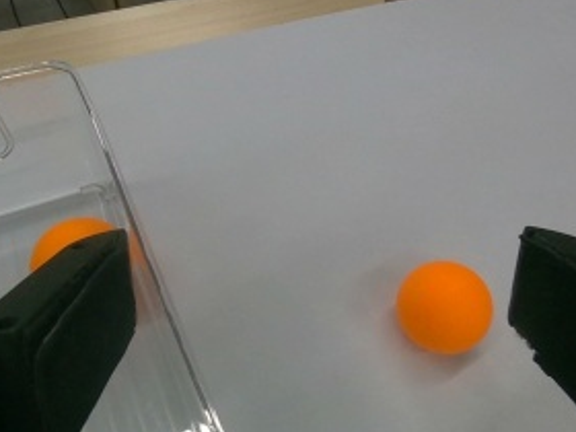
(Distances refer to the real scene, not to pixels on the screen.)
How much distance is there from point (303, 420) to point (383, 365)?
44 millimetres

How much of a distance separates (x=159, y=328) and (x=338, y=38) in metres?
0.260

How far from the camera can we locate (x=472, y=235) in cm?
24.8

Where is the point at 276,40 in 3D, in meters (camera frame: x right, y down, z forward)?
(-0.009, -0.133, 0.340)

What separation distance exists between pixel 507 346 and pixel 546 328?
0.510ft

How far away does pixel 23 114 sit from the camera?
0.270 meters

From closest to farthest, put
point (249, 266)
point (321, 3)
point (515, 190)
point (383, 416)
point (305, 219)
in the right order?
point (383, 416) → point (249, 266) → point (305, 219) → point (515, 190) → point (321, 3)

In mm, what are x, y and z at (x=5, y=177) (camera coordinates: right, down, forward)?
(-155, -21, 240)

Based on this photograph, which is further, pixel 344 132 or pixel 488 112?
pixel 488 112

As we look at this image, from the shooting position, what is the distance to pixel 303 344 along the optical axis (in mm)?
202

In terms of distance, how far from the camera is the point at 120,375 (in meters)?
0.186

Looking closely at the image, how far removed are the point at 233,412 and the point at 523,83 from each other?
310 mm

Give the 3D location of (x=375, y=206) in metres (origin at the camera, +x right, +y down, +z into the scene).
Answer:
(0.049, -0.005, 0.253)

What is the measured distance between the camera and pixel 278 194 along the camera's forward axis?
0.252 metres

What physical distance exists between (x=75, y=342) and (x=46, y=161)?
0.701 feet

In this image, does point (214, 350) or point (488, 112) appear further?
point (488, 112)

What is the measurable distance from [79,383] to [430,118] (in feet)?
0.924

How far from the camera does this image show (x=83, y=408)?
2.88 inches

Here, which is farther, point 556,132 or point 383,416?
point 556,132

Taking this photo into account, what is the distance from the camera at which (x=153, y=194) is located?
0.244 m

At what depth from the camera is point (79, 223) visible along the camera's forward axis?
17.8 centimetres

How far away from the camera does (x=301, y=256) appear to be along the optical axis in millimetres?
230

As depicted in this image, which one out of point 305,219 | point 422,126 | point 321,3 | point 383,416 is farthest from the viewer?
point 321,3
